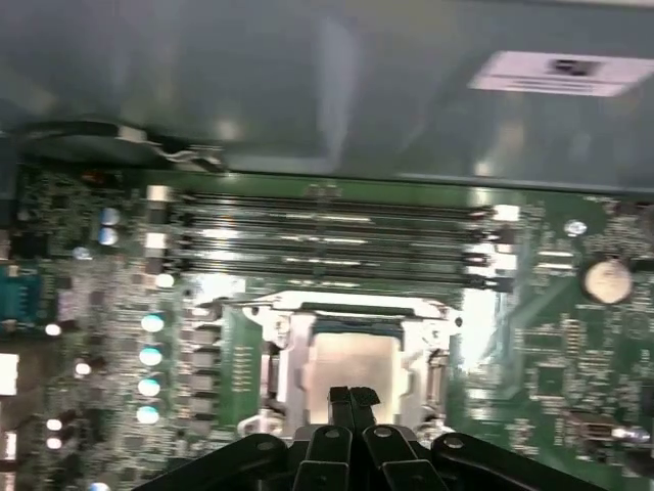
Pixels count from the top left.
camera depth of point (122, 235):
18.7 cm
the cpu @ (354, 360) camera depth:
18.0 cm
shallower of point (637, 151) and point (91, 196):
point (637, 151)
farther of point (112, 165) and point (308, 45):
point (112, 165)
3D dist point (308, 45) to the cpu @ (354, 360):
13.6 cm
